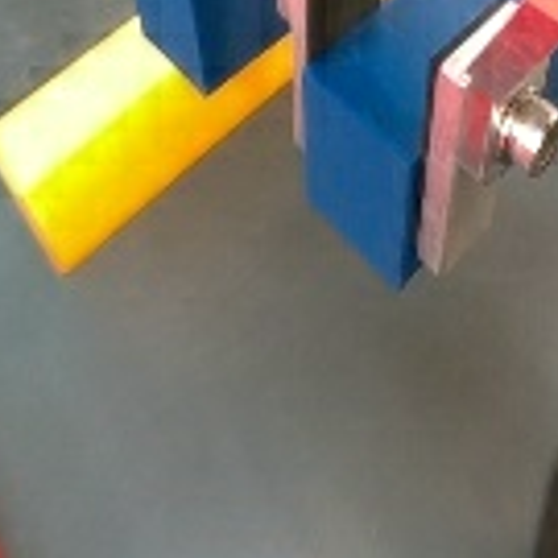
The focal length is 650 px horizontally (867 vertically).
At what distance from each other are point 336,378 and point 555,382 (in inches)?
2.89

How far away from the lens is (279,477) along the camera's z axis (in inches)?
8.26

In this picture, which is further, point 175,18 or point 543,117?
point 175,18

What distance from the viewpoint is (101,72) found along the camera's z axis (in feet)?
0.887

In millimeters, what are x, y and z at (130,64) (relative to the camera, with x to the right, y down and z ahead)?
(-59, -65, 270)

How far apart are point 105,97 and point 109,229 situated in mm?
41

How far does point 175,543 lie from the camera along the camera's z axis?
20.7cm

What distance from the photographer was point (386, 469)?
8.00 inches

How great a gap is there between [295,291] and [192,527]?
0.246 feet

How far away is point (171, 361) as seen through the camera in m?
0.241

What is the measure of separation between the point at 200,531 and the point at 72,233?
0.110 meters

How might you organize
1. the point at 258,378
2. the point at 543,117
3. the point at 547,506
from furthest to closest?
the point at 258,378 → the point at 547,506 → the point at 543,117

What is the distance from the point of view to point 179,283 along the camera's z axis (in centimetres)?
25.8

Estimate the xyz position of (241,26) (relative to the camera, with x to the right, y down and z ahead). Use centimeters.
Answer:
(-1.0, -5.3, 18.6)

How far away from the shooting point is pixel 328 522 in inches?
7.84

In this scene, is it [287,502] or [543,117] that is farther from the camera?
[287,502]

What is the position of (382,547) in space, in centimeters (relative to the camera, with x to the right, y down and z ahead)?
(3.1, 6.1, 19.2)

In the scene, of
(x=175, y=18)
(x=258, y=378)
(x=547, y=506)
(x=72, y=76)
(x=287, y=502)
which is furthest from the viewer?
(x=72, y=76)

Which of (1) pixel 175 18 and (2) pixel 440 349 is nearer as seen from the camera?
(1) pixel 175 18

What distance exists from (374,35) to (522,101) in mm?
46

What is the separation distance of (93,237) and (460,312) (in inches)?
5.88

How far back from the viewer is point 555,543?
162 mm

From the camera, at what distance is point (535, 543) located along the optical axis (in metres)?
0.182
